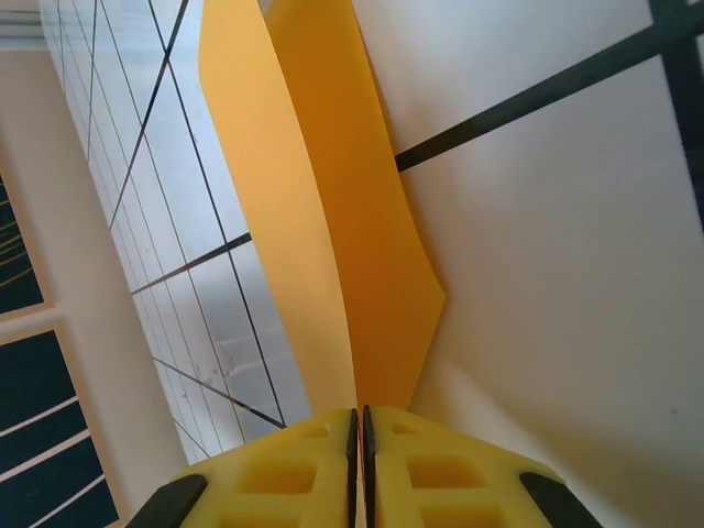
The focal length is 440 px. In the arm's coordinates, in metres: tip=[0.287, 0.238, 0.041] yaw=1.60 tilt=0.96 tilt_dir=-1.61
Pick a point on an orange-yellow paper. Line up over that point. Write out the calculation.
Orange-yellow paper: pixel (360, 297)
Spot straight below the gripper: (456, 377)
Gap right in the image ~ -0.018 m
Gap up in the image ~ 0.021 m
Image right, in the arm's axes = (cos(yaw), sin(yaw)) = (cos(1.60), sin(1.60)) = (-0.029, 1.000)
Image up, in the arm's axes = (-sin(yaw), cos(yaw)) = (-1.000, -0.029)
Move = gap right * image right + gap up * image up = -0.018 * (-0.029, 1.000) + 0.021 * (-1.000, -0.029) = (-0.020, -0.019) m
Goal = tip + move = (0.287, 0.238) + (-0.020, -0.019) = (0.267, 0.219) m
Distance to move = sqrt((-0.020)**2 + (-0.019)**2) = 0.028 m
Lined up to begin with (within 0.02 m)? 0.028 >= 0.02, so no
